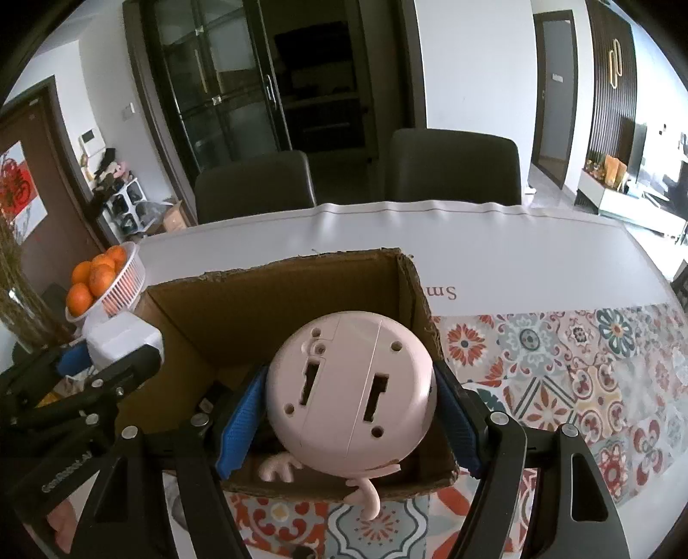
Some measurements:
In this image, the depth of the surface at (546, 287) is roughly 12.6 inches.
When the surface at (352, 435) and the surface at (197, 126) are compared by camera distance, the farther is the surface at (197, 126).
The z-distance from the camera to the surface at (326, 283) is 7.7 inches.
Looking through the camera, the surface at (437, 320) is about 12.4 inches away.
